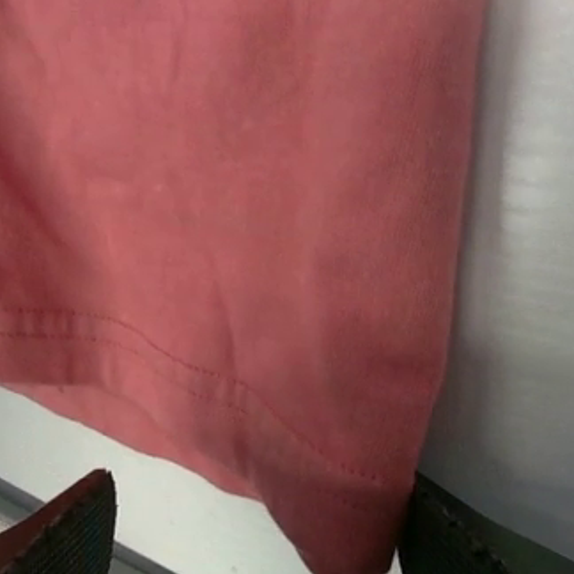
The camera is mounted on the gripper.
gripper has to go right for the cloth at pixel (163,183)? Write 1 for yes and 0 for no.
0
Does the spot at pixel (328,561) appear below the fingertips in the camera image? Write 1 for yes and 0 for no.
1
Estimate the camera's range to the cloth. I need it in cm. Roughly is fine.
15
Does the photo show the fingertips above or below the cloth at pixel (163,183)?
below
